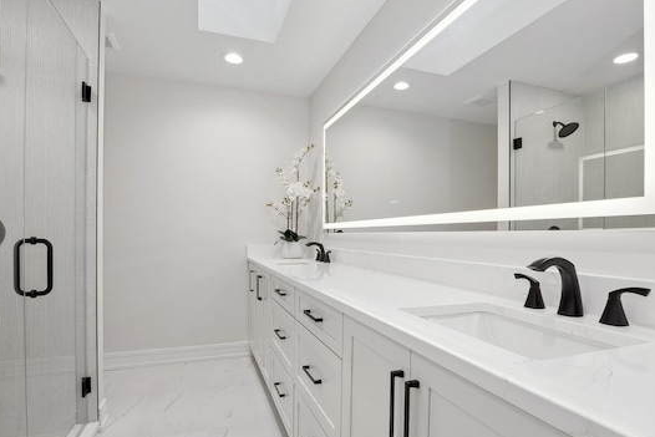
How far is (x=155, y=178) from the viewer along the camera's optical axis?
2.86 m

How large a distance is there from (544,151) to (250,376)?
7.90ft

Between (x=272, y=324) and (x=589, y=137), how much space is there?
68.2 inches

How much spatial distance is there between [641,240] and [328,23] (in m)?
1.96

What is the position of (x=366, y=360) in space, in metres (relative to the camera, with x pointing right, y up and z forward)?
(0.10, -0.38, 0.91)

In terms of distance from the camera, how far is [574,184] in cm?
103

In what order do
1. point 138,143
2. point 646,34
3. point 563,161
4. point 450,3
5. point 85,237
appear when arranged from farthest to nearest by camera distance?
point 138,143, point 85,237, point 450,3, point 563,161, point 646,34

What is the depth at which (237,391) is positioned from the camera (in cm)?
234

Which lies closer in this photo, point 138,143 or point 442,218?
point 442,218

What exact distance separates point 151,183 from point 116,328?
1188 mm

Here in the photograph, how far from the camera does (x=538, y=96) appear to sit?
114 cm

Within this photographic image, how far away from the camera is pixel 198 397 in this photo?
225 cm

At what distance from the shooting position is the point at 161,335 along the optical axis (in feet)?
9.29

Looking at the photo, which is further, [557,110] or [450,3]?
[450,3]

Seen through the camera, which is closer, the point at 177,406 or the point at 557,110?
the point at 557,110

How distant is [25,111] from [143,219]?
1.68 metres

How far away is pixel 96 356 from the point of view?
192 centimetres

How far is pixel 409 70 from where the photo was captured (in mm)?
1812

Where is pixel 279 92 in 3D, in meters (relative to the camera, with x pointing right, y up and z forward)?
(-0.44, 1.14, 3.23)

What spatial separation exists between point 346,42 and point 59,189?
1.89 m

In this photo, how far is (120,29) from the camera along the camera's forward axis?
7.36 feet

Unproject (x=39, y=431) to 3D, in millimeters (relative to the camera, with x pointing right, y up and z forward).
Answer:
(-1168, -864, 1365)

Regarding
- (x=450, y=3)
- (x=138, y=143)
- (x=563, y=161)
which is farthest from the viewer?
(x=138, y=143)
